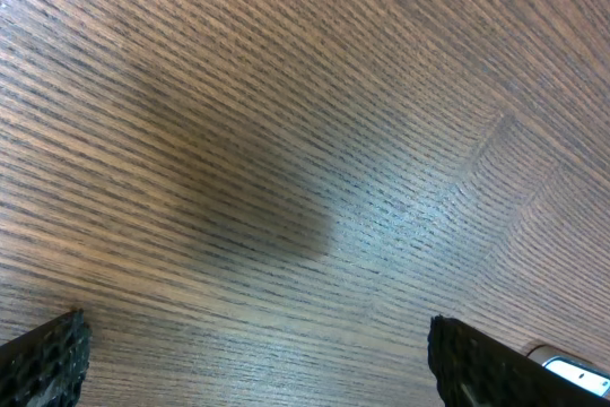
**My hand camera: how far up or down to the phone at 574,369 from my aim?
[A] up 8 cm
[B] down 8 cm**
[B]

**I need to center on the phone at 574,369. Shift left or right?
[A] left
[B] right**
[B]

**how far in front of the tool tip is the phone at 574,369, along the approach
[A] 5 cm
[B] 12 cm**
[A]

